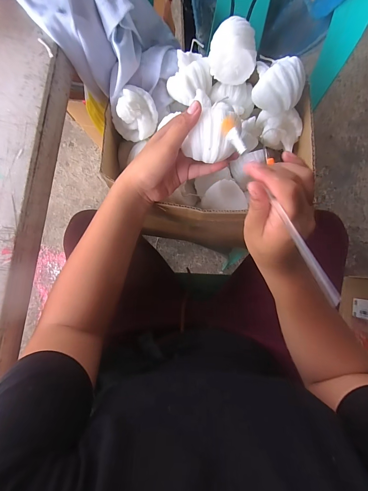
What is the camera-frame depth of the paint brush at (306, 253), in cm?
23.8
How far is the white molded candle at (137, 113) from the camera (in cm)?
38.7
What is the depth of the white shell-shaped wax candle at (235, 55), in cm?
35.3
